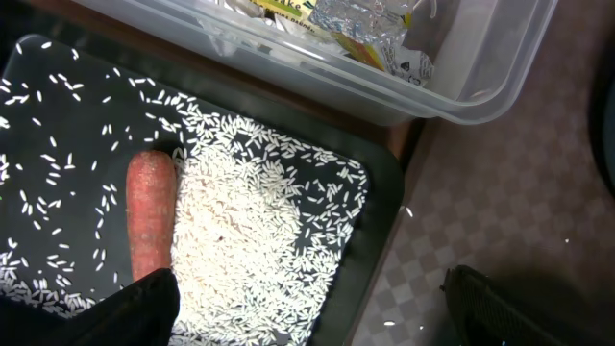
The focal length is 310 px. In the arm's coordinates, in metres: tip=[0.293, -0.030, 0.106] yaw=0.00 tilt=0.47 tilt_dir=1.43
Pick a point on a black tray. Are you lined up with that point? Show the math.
Black tray: pixel (24, 20)
Where the gripper would land: (295, 226)
Gap right in the picture ~ -0.173 m
Gap up in the picture ~ 0.131 m
Picture right, in the arm's axes = (cos(yaw), sin(yaw)) = (cos(0.00), sin(0.00)) = (1.000, 0.000)
Picture up, in the arm's axes = (-sin(yaw), cos(yaw)) = (0.000, 1.000)
Move = gap right * picture right + gap up * picture up = -0.173 * (1.000, 0.000) + 0.131 * (0.000, 1.000) = (-0.173, 0.131) m
Goal = tip + move = (0.293, -0.030) + (-0.173, 0.131) = (0.120, 0.101) m
Distance to move = sqrt((-0.173)**2 + 0.131**2) = 0.217 m
Lined up (within 0.02 m)? 0.217 >= 0.02, so no
